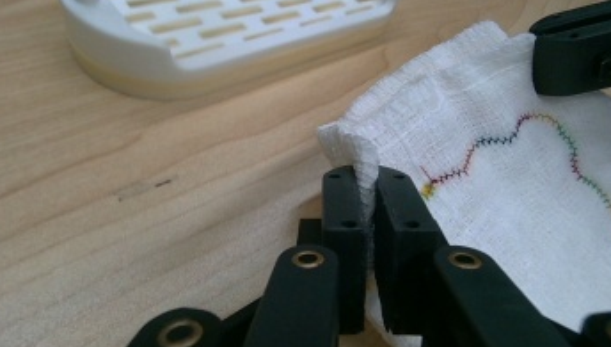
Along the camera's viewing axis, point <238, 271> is 0.116 metres out.
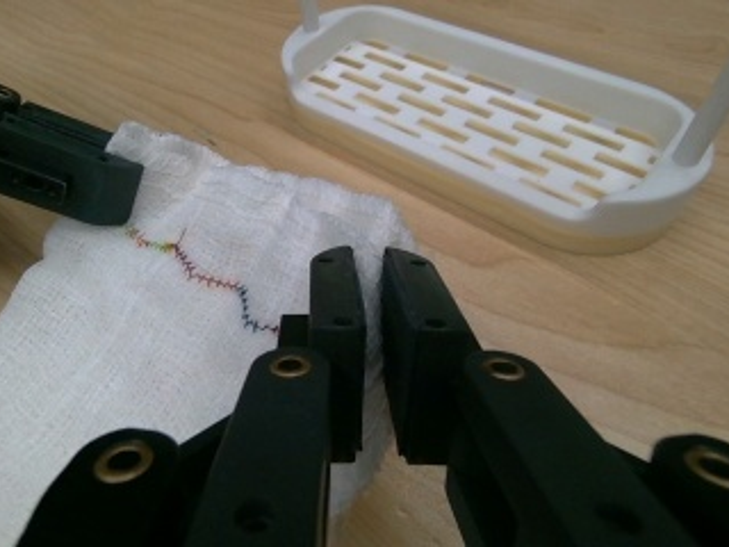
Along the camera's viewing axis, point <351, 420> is 0.079 metres out.
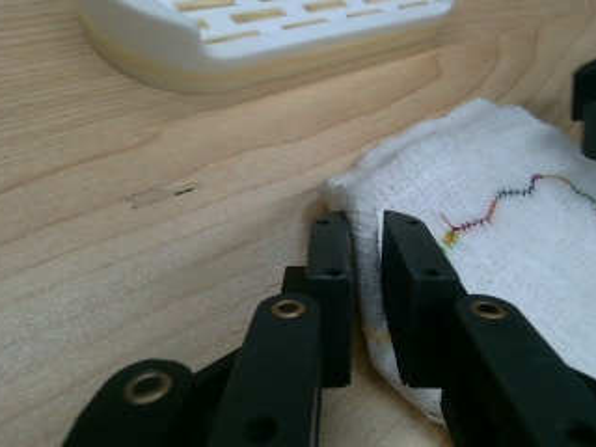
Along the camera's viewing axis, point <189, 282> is 0.103 metres out.
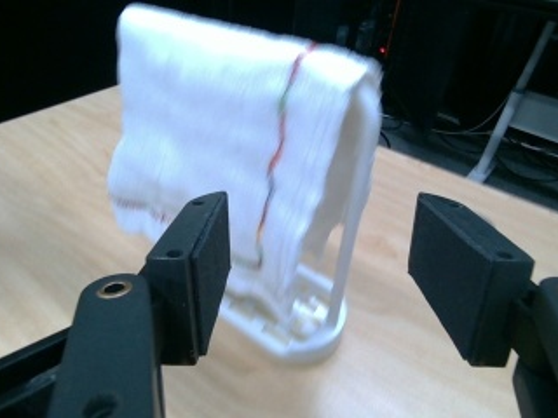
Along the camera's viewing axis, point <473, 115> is 1.860 metres out.
